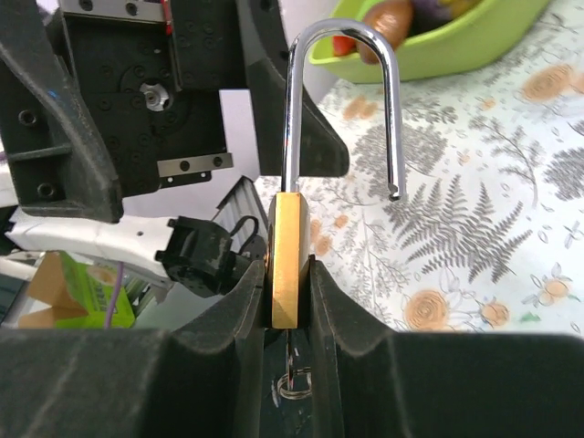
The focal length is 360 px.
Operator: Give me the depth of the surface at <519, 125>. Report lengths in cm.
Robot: About 32.7 cm.
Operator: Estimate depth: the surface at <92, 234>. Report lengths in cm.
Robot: About 42.7 cm.
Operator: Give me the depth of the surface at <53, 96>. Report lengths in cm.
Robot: About 11.8 cm.
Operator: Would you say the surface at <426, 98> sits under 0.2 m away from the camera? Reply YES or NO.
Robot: NO.
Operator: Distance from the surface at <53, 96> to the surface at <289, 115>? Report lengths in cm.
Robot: About 8.1 cm.
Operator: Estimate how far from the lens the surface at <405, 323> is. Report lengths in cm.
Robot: About 31.9 cm.
